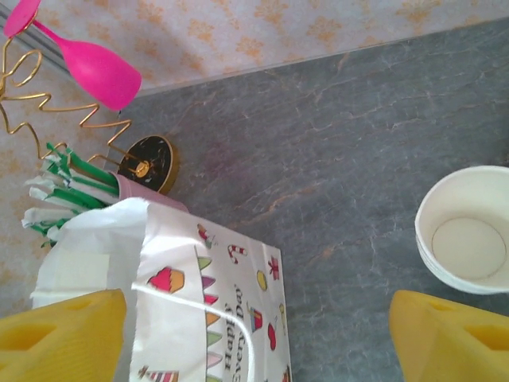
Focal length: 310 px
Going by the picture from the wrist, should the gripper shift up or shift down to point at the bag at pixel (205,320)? down
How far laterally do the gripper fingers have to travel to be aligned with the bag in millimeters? 42mm left
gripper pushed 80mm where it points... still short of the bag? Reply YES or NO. YES
